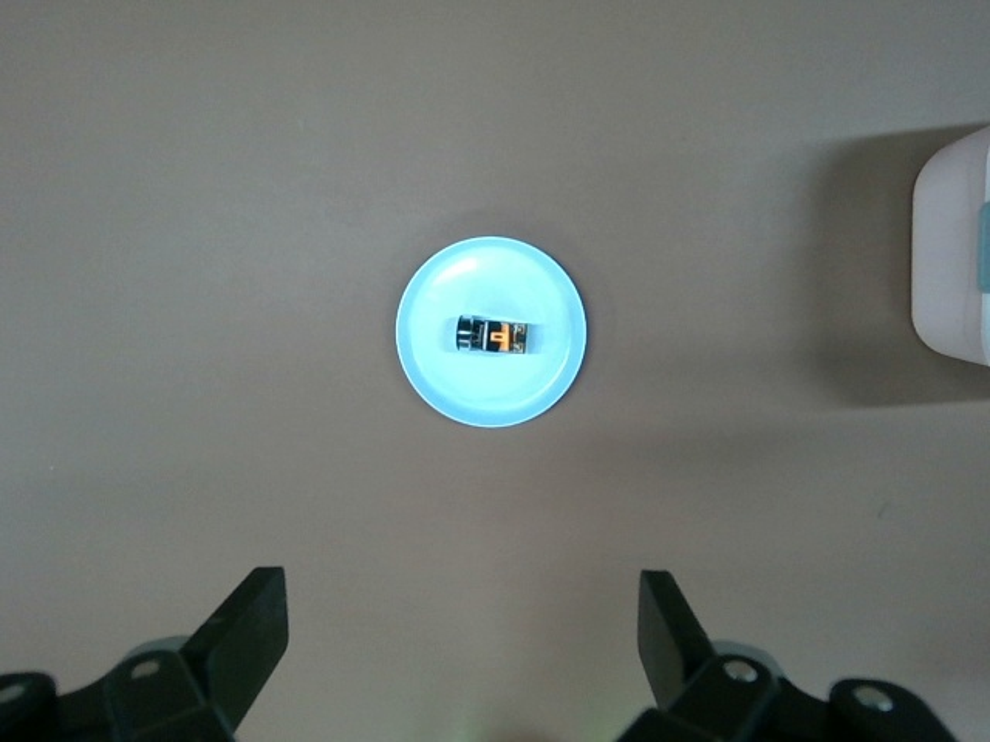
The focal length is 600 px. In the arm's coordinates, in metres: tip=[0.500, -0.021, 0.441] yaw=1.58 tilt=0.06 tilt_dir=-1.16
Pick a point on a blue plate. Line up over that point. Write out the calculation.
Blue plate: at (494, 394)
Going straight down, the gripper lands at: (516, 389)
Gap right in the picture: about -0.022 m
Gap up in the picture: about -0.005 m
Picture right, in the arm's axes = (cos(yaw), sin(yaw)) = (cos(1.58), sin(1.58)) = (-0.009, 1.000)
Picture up, in the arm's axes = (-sin(yaw), cos(yaw)) = (-1.000, -0.009)
Move = gap right * picture right + gap up * picture up = -0.022 * (-0.009, 1.000) + (-0.005) * (-1.000, -0.009) = (0.005, -0.022) m
Target = tip + move = (0.500, -0.021) + (0.005, -0.022) = (0.505, -0.043) m
Length of the move = sqrt(0.005^2 + (-0.022)^2) = 0.023 m
Lined up before moving (within 0.02 m)? 0.023 >= 0.02, so no
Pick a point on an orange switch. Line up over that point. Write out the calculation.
Orange switch: at (495, 336)
Going straight down, the gripper lands at: (516, 389)
Gap right in the picture: about -0.016 m
Gap up in the picture: about 0.056 m
Picture right, in the arm's axes = (cos(yaw), sin(yaw)) = (cos(1.58), sin(1.58)) = (-0.009, 1.000)
Picture up, in the arm's axes = (-sin(yaw), cos(yaw)) = (-1.000, -0.009)
Move = gap right * picture right + gap up * picture up = -0.016 * (-0.009, 1.000) + 0.056 * (-1.000, -0.009) = (-0.056, -0.017) m
Target = tip + move = (0.500, -0.021) + (-0.056, -0.017) = (0.444, -0.038) m
Length of the move = sqrt((-0.056)^2 + (-0.017)^2) = 0.059 m
Lined up before moving (within 0.02 m)? 0.059 >= 0.02, so no
